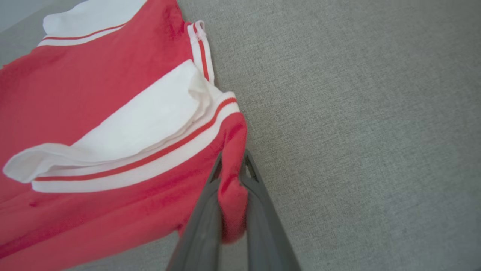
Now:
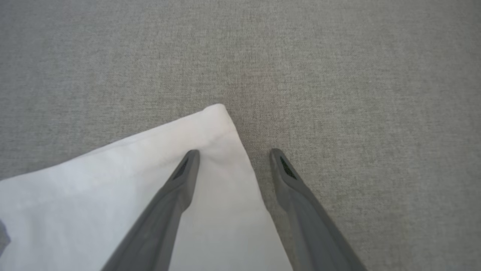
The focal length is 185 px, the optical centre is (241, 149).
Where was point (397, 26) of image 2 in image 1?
out of view
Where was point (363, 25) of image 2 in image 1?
out of view
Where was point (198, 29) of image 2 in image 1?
out of view
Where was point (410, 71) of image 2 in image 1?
out of view
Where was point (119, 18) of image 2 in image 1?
out of view
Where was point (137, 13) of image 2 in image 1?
out of view
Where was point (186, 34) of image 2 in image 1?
out of view
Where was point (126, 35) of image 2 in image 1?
out of view
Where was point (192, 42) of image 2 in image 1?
out of view
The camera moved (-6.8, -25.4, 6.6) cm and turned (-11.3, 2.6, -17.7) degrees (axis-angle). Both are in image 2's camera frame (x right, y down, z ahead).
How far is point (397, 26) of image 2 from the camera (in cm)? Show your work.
In image 1: out of view, so can't triangulate
Depth ≈ 10.7 cm
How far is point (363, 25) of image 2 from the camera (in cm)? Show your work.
In image 1: out of view, so can't triangulate
Depth ≈ 10.7 cm
